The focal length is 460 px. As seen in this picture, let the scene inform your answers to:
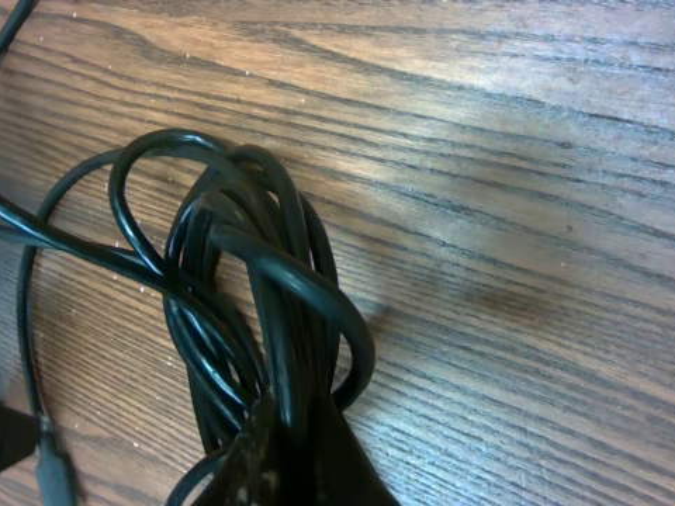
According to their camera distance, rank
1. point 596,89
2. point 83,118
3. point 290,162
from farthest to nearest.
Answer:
point 83,118, point 290,162, point 596,89

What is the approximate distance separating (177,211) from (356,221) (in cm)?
6.1

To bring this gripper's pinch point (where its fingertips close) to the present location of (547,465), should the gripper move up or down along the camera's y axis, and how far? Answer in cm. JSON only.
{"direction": "down", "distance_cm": 2.4}

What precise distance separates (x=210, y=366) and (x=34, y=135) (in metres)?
0.124

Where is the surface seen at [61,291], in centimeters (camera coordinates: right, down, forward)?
(-11.5, 1.6, 18.2)

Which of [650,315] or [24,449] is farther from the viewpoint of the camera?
[24,449]

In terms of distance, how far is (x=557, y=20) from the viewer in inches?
4.49

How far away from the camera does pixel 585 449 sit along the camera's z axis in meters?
0.124

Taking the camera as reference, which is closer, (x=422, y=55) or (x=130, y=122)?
(x=422, y=55)

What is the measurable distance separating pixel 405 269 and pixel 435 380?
3.4 centimetres

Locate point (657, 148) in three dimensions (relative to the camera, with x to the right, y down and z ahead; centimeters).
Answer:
(7.5, -2.5, 11.1)

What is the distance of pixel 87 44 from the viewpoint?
0.163m

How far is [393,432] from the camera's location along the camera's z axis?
14.1cm

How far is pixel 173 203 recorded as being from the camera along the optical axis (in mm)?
158

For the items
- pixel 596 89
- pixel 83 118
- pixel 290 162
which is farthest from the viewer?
pixel 83 118

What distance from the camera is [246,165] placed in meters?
0.142

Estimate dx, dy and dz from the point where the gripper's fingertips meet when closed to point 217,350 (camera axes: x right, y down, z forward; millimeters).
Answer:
(-32, -4, 47)

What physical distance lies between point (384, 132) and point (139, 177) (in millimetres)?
91

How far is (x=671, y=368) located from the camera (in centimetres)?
11.6

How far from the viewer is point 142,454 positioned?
0.177 meters

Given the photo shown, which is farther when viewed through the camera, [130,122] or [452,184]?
[130,122]

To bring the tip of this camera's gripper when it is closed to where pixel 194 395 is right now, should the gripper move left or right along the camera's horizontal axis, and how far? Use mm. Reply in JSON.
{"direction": "left", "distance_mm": 43}

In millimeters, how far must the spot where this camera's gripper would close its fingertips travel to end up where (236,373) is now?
52

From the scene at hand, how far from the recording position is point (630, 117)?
11.2 cm

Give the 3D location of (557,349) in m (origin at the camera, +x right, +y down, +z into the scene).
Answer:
(0.058, 0.025, 0.123)

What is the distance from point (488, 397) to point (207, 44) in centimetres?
13.9
